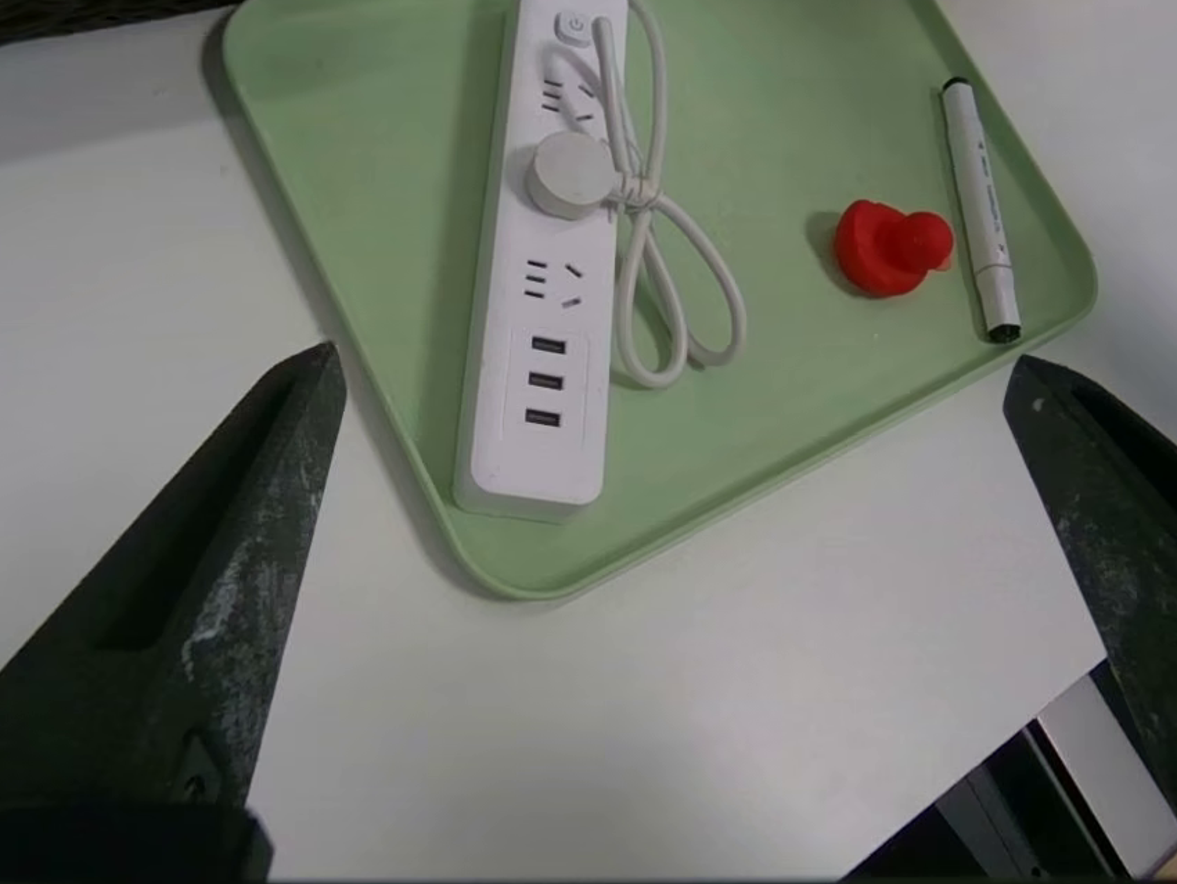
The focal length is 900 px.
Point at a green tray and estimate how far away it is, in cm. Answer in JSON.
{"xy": [817, 56], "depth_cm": 46.6}
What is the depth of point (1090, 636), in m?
0.409
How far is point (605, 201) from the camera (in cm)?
35.0
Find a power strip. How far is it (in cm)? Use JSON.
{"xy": [540, 322], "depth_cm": 32.6}
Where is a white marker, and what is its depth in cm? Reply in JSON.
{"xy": [983, 229], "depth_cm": 45.0}
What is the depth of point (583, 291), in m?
0.336
